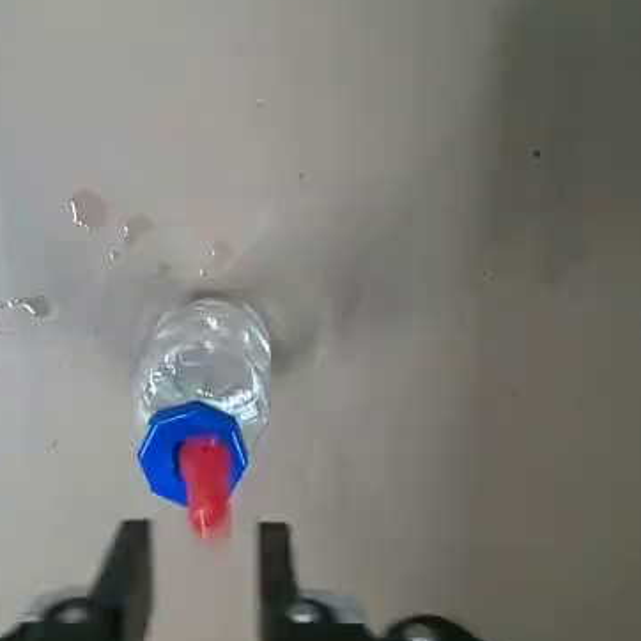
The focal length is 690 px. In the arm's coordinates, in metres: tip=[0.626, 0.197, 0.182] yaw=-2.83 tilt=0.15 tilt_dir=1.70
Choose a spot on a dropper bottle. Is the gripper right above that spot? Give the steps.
Dropper bottle: at (206, 363)
Where the gripper would land: (225, 420)
Gap right in the image ≈ -0.010 m
Gap up in the image ≈ 0.006 m
Image right, in the arm's axes = (cos(yaw), sin(yaw)) = (cos(-2.83), sin(-2.83)) = (-0.952, -0.307)
Image up, in the arm's axes = (-sin(yaw), cos(yaw)) = (0.307, -0.952)
Move = gap right × image right + gap up × image up = -0.010 × (-0.952, -0.307) + 0.006 × (0.307, -0.952) = (0.011, -0.003) m
New position = tip + move = (0.626, 0.197) + (0.011, -0.003) = (0.637, 0.194) m
Distance to move = √(0.011² + (-0.003)²) = 0.011 m
Lined up (within 0.02 m)? 0.011 < 0.02, so yes
